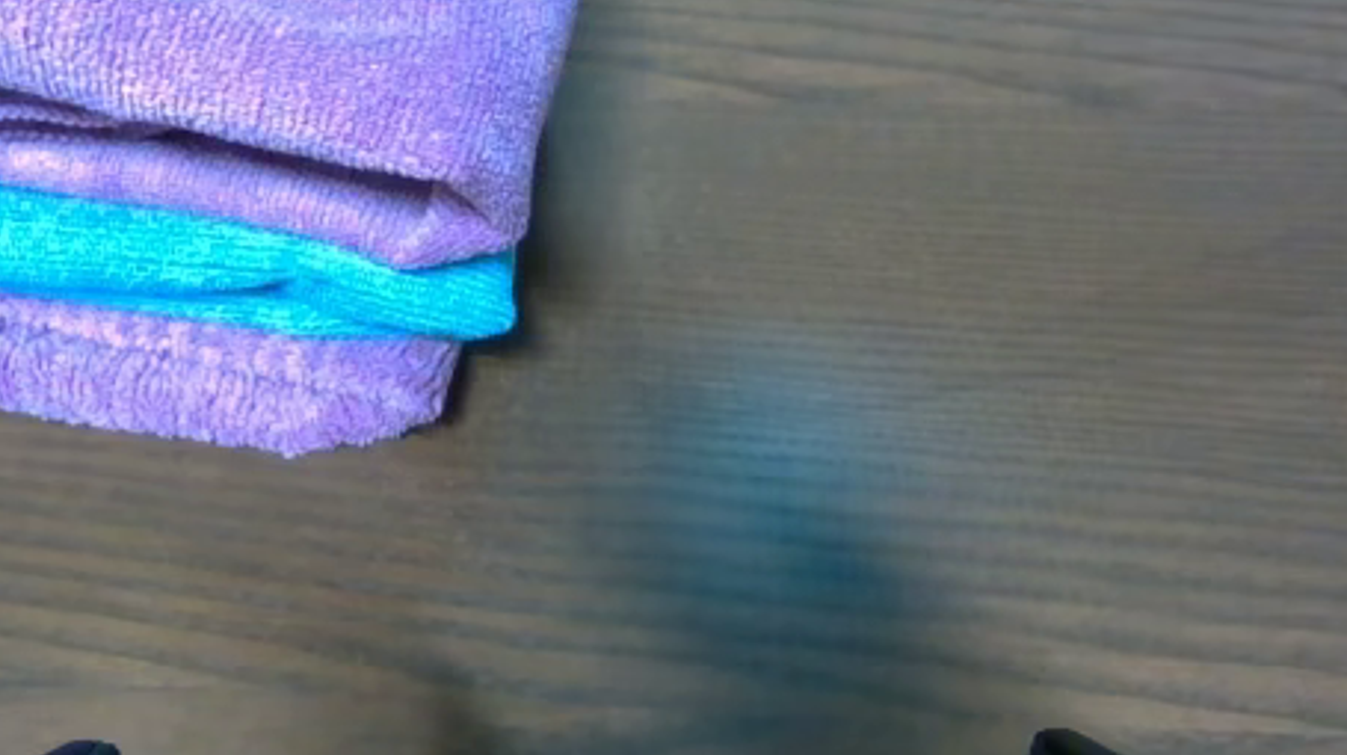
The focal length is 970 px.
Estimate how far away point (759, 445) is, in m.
0.219
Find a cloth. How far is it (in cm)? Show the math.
Pixel: (78, 365)
Edges: (122, 432), (136, 317)
Apparent size = √((136 − 122)² + (432 − 317)²) = 116 px
True size ≈ 2.8 cm
Distance from the camera = focal length × true size ÷ apparent size = 970 × 2.8 ÷ 116 = 23.4 cm
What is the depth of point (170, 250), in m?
0.194
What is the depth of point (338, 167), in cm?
18.4
